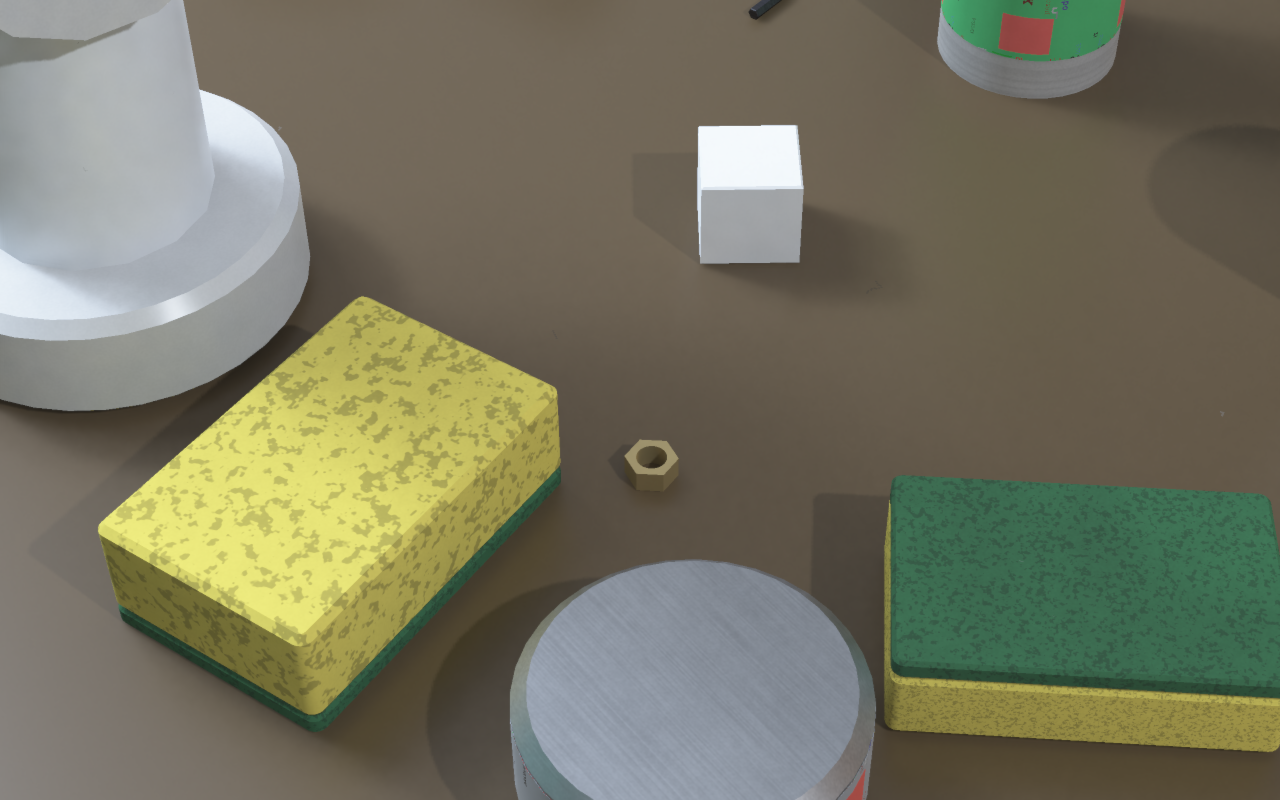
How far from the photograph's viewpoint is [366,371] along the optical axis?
0.587 metres

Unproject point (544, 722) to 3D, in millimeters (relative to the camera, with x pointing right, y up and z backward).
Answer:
(-22, -73, -507)

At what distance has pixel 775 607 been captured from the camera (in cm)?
53.1

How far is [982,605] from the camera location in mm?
540

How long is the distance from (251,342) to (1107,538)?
0.810 ft

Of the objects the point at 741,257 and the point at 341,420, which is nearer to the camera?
the point at 341,420

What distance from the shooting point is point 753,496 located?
1.980 feet

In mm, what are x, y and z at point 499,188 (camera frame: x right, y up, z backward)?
(-44, 66, -697)

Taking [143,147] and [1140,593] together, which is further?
[143,147]

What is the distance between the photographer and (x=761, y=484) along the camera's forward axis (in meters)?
0.607

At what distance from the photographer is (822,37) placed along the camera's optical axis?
75.3 centimetres

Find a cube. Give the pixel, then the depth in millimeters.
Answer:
(749, 194), 652 millimeters

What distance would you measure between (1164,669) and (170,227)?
29.5 centimetres

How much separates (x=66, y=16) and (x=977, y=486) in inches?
10.04

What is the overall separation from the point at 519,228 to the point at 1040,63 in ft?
0.587

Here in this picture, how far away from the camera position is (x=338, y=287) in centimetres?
66.5

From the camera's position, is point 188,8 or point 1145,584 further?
point 188,8

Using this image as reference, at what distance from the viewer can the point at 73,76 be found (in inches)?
22.60

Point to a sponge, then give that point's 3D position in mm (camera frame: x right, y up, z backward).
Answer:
(1082, 613), at (107, -52, -538)
